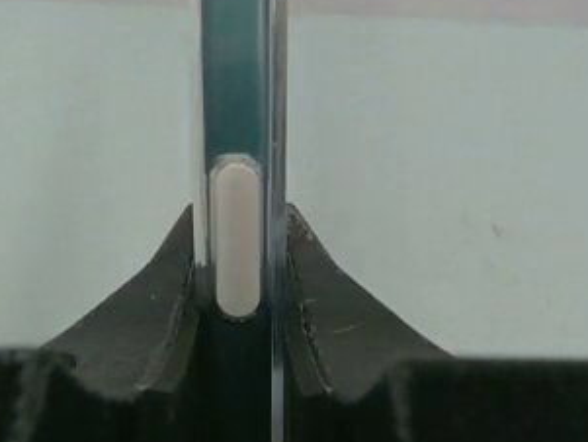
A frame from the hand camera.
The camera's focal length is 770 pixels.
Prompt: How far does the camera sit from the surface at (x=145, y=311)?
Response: 9.2 cm

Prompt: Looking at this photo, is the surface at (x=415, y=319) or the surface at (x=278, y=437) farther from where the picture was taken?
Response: The surface at (x=415, y=319)

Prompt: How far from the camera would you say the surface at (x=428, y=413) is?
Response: 3.5 cm

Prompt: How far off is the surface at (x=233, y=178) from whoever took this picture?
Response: 9.2 cm

